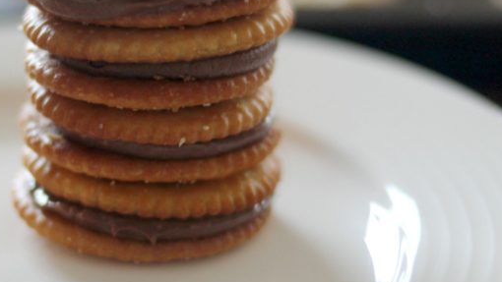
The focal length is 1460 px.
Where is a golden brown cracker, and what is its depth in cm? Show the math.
Location: (156, 39)
Edge pixels: (32, 41), (288, 28)
Span in pixels = √((288 - 32)² + (41 - 28)²) = 256 px
Real span ≈ 4.3 cm
Distance from the camera = focal length × real span / span in pixels = 1460 × 4.3 / 256 = 24.5 cm
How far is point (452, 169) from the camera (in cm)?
27.8
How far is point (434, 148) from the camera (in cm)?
28.6
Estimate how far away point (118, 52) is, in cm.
24.1
